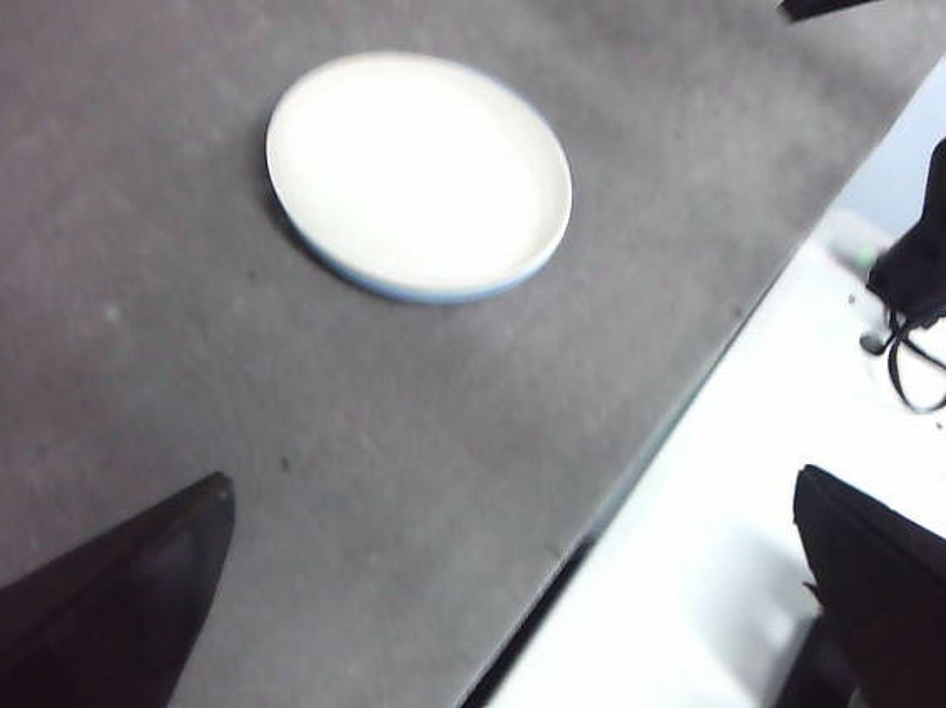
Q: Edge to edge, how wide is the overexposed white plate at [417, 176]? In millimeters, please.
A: 201
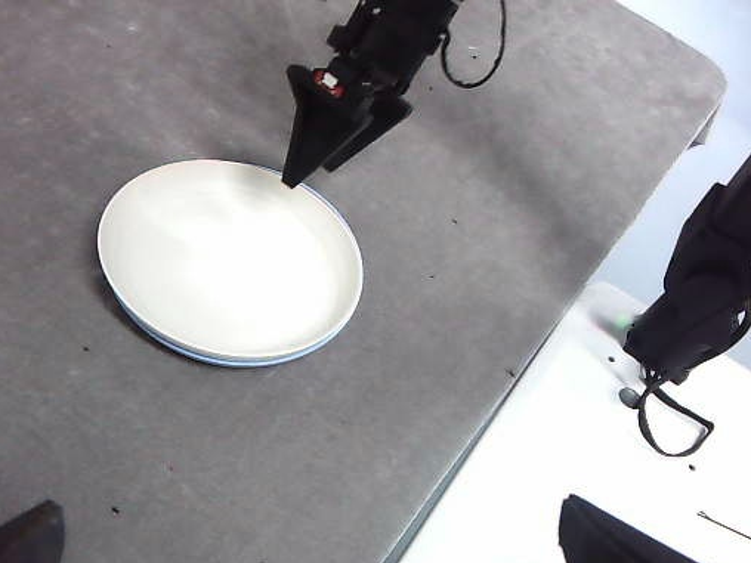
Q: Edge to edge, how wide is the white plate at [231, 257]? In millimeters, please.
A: 200
